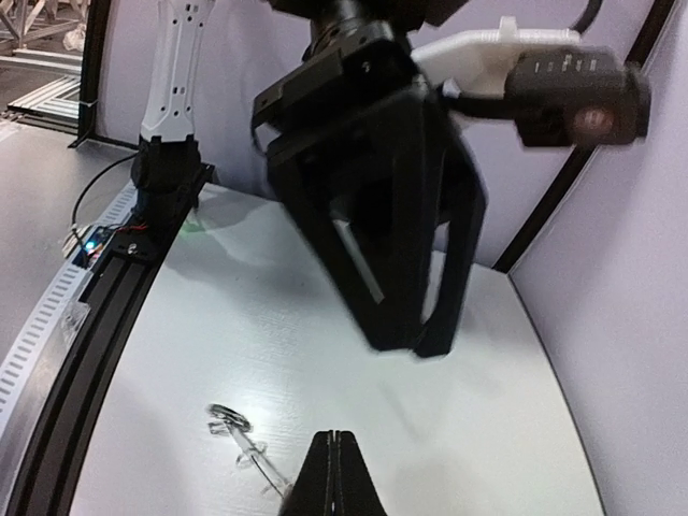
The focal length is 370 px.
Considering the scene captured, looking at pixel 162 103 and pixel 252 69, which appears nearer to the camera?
pixel 162 103

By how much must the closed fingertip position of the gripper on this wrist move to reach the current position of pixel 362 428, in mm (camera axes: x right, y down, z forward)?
(32, 145, 303)

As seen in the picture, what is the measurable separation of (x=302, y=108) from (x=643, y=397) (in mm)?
659

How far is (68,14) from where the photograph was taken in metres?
2.955

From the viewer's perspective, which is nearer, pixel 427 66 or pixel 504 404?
pixel 427 66

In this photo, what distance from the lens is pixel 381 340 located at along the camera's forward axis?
0.109 metres

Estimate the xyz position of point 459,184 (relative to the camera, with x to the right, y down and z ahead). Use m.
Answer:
(0.055, -0.033, 0.154)

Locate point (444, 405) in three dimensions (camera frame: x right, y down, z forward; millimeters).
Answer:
(150, 201, 462)

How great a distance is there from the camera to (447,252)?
14.9 centimetres

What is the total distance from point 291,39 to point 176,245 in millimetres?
384

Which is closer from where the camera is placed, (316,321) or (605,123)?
(605,123)

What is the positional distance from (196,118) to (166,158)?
246 mm

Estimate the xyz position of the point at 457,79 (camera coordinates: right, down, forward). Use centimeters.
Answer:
(5.0, -7.3, 13.1)

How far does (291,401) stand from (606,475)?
0.551 m

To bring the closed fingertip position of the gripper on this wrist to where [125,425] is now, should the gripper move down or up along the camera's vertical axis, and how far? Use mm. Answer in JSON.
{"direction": "down", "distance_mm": 110}

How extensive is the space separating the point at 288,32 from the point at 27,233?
515 millimetres

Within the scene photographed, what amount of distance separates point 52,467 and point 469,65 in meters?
0.420

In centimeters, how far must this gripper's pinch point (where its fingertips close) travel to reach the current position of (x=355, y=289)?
4.8

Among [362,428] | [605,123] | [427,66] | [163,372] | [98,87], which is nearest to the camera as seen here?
[605,123]

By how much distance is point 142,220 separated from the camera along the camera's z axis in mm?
486

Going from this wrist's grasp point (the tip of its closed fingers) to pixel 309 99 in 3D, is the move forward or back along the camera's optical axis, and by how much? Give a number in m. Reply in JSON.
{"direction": "forward", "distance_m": 0.028}

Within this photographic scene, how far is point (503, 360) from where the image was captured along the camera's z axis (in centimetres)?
58.3

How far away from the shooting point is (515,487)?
0.387m

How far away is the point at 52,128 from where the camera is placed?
0.600 metres

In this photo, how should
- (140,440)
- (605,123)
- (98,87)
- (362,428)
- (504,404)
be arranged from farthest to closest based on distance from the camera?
(98,87) > (504,404) > (362,428) > (140,440) > (605,123)

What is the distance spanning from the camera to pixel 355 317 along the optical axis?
0.115 meters

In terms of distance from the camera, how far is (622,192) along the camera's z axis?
22.52 inches
